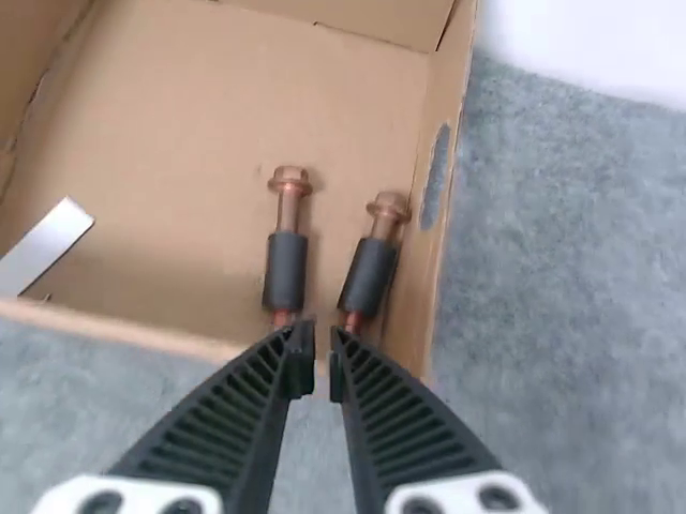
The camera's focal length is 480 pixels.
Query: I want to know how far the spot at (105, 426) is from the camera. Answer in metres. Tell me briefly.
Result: Approximately 0.201 metres.
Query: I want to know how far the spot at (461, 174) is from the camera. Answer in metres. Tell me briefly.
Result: Approximately 0.246 metres.
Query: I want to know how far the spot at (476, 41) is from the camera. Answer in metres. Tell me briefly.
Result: Approximately 0.271 metres.
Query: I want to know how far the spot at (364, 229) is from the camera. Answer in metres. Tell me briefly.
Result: Approximately 0.230 metres.
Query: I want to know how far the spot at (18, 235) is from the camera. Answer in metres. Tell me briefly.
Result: Approximately 0.215 metres.
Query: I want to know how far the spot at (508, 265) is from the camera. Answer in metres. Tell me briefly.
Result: Approximately 0.235 metres.
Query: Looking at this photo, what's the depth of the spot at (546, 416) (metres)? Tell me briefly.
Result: That's 0.218 metres.
